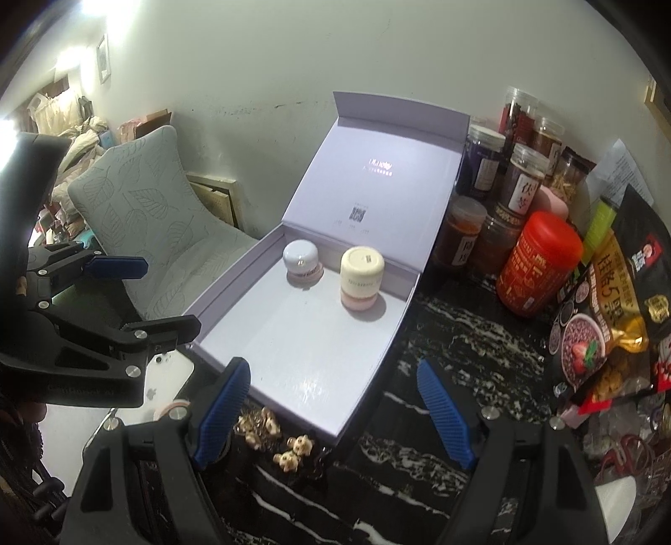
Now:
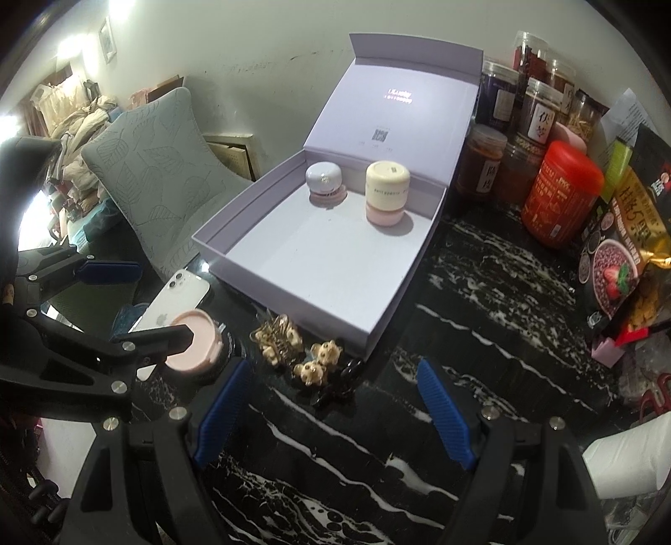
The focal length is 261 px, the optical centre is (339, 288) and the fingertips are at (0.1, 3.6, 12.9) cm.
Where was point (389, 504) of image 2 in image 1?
out of view
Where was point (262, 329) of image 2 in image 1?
[245, 419]
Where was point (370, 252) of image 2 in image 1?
[342, 341]
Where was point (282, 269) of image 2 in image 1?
[259, 360]
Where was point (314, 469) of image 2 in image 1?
[293, 530]
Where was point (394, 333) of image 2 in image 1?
[362, 421]
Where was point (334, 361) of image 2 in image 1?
[307, 453]
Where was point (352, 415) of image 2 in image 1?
[324, 491]
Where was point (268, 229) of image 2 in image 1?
[247, 310]
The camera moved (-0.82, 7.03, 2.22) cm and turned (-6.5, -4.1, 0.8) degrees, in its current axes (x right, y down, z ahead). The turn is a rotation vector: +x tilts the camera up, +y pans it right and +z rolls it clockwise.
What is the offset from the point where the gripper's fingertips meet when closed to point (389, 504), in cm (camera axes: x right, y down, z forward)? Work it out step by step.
Match in image 1: out of view, so can't triangulate
Depth by eye ≈ 15.5 cm
Right of the camera ≈ 4.1 cm
Down from the camera ≈ 17.7 cm
Offset = (right, down, depth) - fingertips = (4.1, 17.7, 15.5) - (0.1, 3.6, 12.9) = (4.0, 14.1, 2.6) cm
Between the fingers? no
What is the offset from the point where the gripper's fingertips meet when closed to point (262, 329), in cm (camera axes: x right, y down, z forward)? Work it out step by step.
Match in image 1: (245, 419)
Lens distortion: too large to triangulate
Depth by eye ≈ 23.0 cm
Right of the camera ≈ -7.1 cm
Down from the camera ≈ 3.7 cm
Offset = (right, down, depth) - fingertips = (-7.1, 3.7, 23.0) - (0.1, 3.6, 12.9) = (-7.2, 0.1, 10.1) cm
Between the fingers? no
